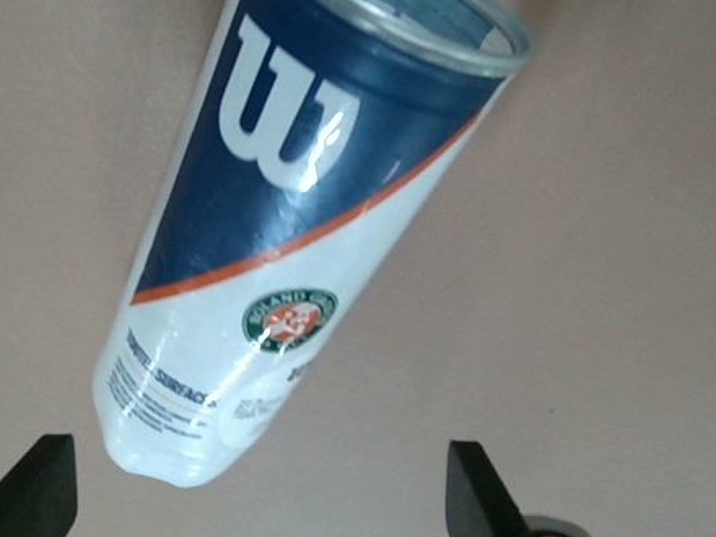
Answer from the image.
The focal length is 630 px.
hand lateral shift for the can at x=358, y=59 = right by 2.3 centimetres
